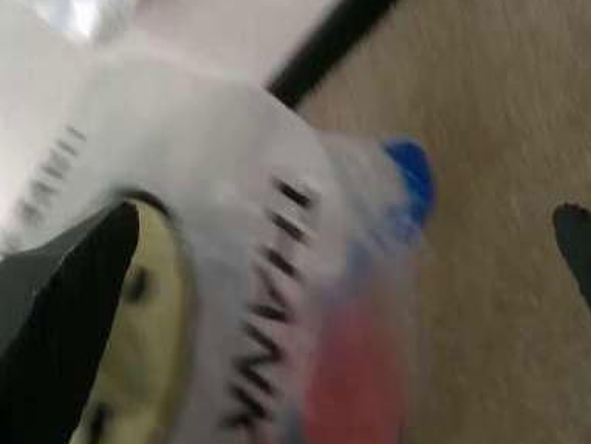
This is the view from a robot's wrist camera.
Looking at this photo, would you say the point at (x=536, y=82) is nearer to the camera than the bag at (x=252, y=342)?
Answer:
nope
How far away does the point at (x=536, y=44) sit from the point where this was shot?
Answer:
384 millimeters
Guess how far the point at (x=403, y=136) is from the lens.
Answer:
482 millimeters
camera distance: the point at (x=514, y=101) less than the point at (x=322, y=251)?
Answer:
nope
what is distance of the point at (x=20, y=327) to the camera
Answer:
76 millimeters
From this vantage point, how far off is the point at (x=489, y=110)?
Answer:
407 millimeters
